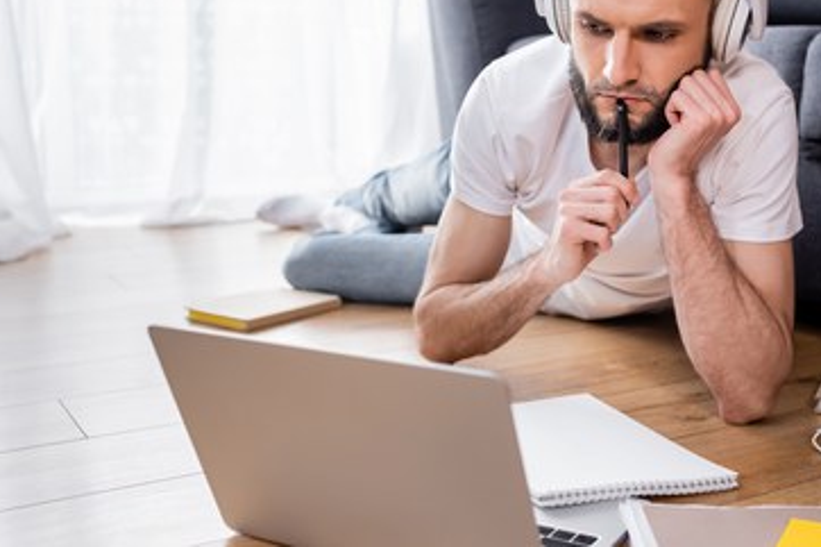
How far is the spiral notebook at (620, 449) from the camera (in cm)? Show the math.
Edge pixels: (529, 492), (736, 473)
Physical size ≈ 20.5 cm
Size in the image = √((736 − 529)² + (492 − 473)²) = 208 px
Focal length ≈ 1250 px
Distance from the camera = focal length × physical size ÷ size in the image = 1250 × 20.5 ÷ 208 = 123.2 cm
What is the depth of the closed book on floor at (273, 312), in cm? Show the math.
Edge pixels: (188, 320), (341, 300)
Physical size ≈ 24.7 cm
Size in the image = √((341 − 188)² + (320 − 300)²) = 154 px
Distance from the camera = focal length × physical size ÷ size in the image = 1250 × 24.7 ÷ 154 = 200.5 cm
